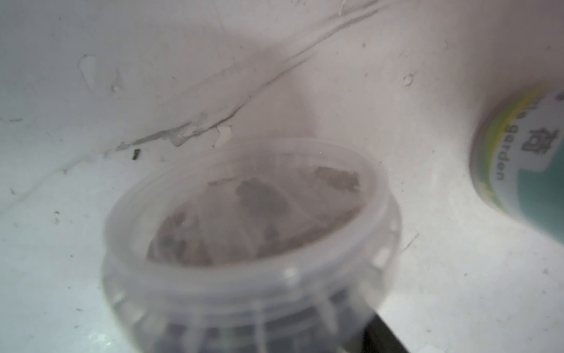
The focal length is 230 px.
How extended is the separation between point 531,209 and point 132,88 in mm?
145

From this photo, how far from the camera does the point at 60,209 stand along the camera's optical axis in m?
0.10

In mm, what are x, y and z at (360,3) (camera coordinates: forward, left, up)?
(84, -29, 59)

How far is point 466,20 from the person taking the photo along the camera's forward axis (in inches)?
3.36

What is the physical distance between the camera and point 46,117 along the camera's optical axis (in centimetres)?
9.0

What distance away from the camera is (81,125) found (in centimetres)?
9.1

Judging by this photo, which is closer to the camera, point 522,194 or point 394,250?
point 522,194

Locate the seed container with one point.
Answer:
[251, 241]

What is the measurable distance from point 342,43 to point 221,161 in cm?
6.4

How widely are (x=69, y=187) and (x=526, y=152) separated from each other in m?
0.17

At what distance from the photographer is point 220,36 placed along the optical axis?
8.5cm

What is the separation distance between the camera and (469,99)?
9.2cm

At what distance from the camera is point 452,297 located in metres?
0.11

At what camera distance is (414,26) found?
0.281 feet

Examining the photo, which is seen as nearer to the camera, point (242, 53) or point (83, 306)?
point (242, 53)

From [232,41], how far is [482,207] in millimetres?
125

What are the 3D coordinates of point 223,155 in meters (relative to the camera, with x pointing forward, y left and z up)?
(0.095, 0.024, 0.008)
